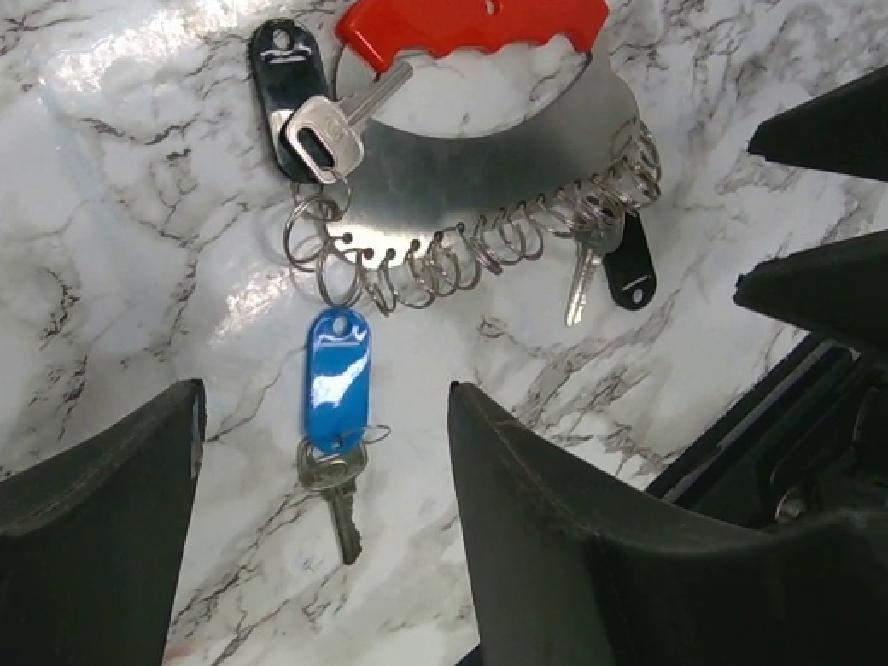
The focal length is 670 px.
When the silver key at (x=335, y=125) and the red handle are compared, the object farther from the robot's fingertips is the red handle.
Since the black tag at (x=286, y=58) won't move, the red handle must go to the left in the image to meet it.
